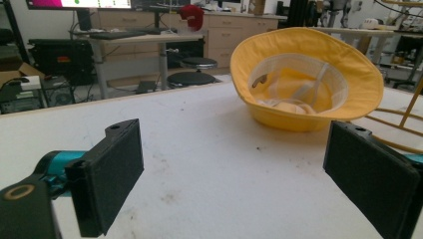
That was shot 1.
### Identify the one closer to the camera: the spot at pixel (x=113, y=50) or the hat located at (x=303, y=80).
the hat located at (x=303, y=80)

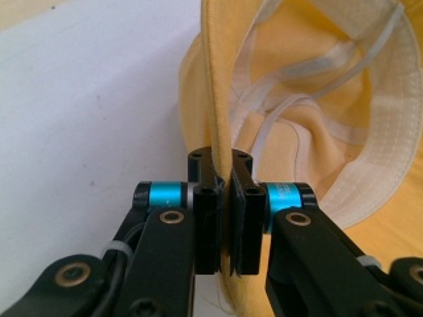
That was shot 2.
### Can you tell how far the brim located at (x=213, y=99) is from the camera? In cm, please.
9.3cm

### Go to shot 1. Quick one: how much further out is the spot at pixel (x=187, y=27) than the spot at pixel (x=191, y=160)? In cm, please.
147.7cm

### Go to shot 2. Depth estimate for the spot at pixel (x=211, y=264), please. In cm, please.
8.4cm

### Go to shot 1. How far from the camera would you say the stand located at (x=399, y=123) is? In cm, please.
35.7cm

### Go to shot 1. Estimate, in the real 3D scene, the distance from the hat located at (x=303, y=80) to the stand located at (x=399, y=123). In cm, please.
16.9cm

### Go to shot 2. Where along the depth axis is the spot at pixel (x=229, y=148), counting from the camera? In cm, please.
9.5cm

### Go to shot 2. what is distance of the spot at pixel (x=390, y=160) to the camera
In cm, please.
18.9cm

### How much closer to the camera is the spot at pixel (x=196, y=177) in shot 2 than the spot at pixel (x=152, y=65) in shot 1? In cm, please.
187.2cm

